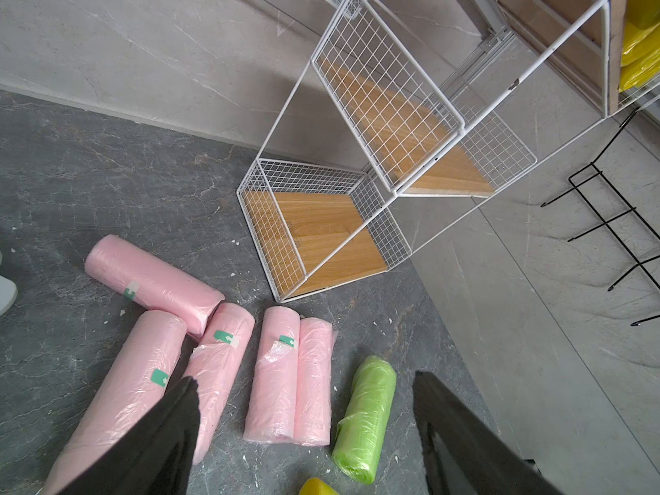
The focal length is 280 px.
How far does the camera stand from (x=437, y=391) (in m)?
0.09

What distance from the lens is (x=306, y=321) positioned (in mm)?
378

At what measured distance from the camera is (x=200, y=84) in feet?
1.42

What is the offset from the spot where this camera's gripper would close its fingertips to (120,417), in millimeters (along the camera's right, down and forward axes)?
(-158, 79, 113)

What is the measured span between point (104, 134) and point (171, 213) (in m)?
0.14

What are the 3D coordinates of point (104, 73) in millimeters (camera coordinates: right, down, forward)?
(-325, -233, 363)

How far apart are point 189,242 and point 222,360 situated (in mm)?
168

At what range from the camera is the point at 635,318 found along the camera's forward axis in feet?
1.66

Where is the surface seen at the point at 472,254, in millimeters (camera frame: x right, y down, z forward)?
(333, 14, 685)

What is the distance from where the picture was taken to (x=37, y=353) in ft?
0.74

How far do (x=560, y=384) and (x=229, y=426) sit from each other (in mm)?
619

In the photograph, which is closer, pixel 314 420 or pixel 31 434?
pixel 31 434

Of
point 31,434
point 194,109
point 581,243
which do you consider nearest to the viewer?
point 31,434

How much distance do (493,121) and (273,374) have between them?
663 mm

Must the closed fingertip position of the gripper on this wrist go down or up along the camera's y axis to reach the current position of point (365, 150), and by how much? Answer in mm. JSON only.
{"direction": "up", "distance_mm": 139}

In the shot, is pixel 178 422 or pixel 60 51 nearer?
pixel 178 422

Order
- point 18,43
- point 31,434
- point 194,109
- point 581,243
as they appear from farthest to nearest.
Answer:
point 581,243
point 194,109
point 18,43
point 31,434

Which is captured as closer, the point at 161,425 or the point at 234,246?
the point at 161,425

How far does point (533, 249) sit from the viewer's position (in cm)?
60.2

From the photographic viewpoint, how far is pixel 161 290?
0.28 meters

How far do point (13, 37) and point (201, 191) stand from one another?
0.27 meters

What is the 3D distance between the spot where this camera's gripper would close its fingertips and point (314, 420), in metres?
0.26

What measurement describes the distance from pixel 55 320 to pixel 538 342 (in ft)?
2.53

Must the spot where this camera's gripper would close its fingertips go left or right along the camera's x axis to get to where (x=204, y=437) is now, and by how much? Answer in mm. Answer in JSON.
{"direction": "left", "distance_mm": 102}

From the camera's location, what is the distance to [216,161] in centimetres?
47.3

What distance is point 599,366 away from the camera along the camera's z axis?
540 millimetres

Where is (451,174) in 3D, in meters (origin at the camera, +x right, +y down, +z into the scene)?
(0.160, -0.092, 0.381)
